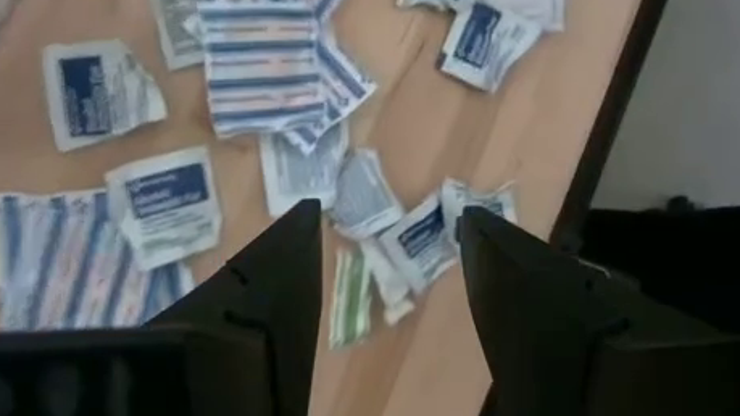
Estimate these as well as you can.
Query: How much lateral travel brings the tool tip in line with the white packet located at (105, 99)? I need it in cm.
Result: Left by 12.5 cm
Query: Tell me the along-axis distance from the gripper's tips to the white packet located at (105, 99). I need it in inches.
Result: 5.4 in
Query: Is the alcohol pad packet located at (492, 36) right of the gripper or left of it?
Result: Right
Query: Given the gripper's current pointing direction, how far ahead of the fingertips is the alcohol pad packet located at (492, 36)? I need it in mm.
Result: 212 mm
